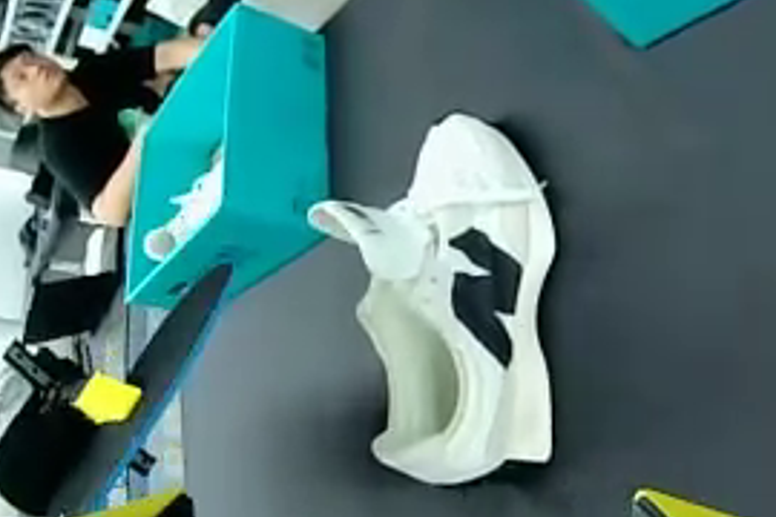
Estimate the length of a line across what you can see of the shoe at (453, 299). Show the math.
Actual size ≈ 13.9 cm
Edges: (362, 324), (546, 275)
Size in pixels = √((546 − 362)² + (324 − 275)²) = 190 px
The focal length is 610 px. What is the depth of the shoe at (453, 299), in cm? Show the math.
Distance = focal length × actual size ÷ size in pixels = 610 × 13.9 ÷ 190 = 44.6 cm
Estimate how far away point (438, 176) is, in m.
0.471
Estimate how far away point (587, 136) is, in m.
0.434
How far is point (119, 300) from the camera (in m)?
1.463
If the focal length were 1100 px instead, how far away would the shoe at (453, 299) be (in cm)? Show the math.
Distance = focal length × actual size ÷ size in pixels = 1100 × 13.9 ÷ 190 = 80.5 cm
